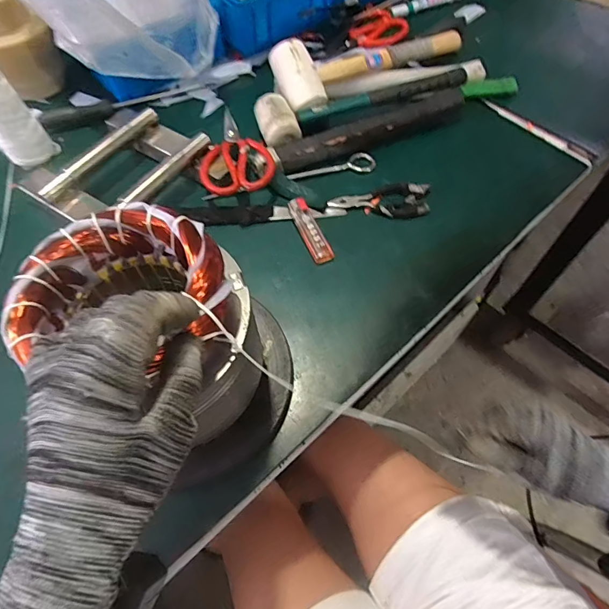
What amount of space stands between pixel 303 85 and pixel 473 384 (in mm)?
911

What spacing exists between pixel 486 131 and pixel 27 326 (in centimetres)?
56.6

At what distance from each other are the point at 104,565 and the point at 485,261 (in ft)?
1.422

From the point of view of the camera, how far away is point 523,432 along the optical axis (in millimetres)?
348

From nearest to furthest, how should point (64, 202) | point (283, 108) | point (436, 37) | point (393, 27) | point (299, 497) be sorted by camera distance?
point (64, 202) → point (283, 108) → point (436, 37) → point (393, 27) → point (299, 497)

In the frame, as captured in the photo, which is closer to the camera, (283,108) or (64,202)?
(64,202)

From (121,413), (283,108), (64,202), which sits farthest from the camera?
(283,108)

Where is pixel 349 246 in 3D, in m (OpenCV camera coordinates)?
(0.051, -0.066, 0.472)

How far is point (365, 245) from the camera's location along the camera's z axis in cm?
47.4

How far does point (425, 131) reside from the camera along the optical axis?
0.543m

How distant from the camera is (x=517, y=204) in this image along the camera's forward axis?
19.55 inches

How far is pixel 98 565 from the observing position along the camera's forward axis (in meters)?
0.173

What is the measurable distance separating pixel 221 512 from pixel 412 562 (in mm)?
234

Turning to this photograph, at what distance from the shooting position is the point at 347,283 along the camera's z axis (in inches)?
17.65

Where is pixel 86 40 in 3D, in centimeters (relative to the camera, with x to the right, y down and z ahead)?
(-25.7, -31.1, 48.9)

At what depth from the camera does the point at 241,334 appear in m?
0.278

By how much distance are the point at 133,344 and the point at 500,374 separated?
44.61 inches

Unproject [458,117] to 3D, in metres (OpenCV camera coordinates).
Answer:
(0.208, -0.252, 0.558)

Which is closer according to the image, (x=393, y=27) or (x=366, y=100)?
(x=366, y=100)

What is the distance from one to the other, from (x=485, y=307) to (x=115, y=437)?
112.0 cm

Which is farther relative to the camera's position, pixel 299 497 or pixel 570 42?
pixel 299 497

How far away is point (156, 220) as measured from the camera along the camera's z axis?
0.280m

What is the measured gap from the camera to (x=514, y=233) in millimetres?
481
